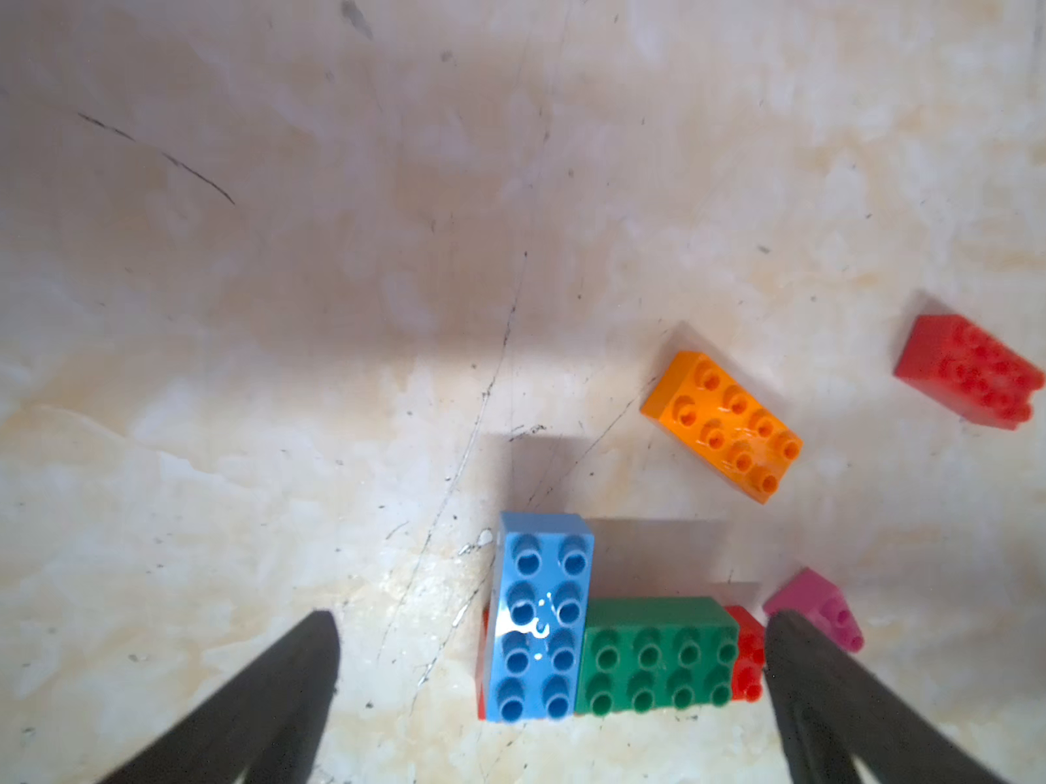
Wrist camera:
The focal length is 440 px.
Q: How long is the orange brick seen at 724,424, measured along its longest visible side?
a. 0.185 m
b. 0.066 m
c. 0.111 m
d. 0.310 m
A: b
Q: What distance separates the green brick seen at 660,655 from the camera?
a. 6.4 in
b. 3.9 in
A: a
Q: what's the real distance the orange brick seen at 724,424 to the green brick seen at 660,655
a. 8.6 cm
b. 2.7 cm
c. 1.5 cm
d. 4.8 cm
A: a
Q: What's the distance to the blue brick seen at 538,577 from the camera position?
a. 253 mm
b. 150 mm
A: b
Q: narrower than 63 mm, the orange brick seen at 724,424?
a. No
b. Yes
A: b
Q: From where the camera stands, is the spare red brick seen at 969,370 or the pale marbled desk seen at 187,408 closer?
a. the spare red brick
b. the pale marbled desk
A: b
